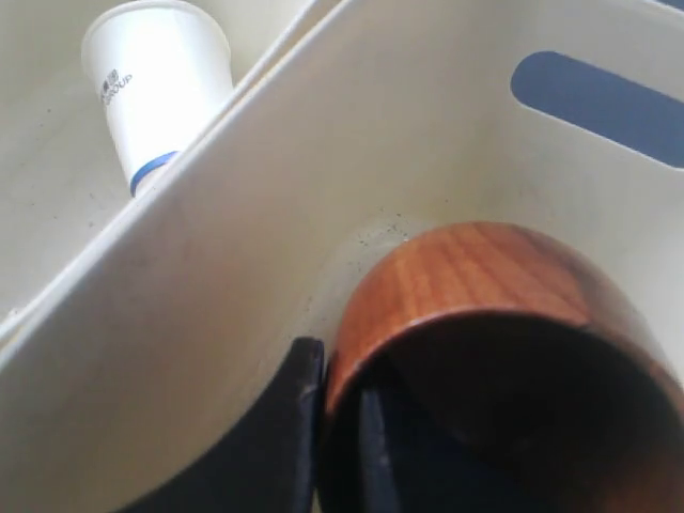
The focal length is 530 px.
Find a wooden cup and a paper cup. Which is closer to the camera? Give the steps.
Wooden cup: pixel (604, 416), depth ~ 11.4 cm
Paper cup: pixel (155, 56), depth ~ 24.4 cm
Comparison: 11.4 < 24.4
Closer to the camera: wooden cup
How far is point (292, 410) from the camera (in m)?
0.084
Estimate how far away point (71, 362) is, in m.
0.099
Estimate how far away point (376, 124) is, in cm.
21.8
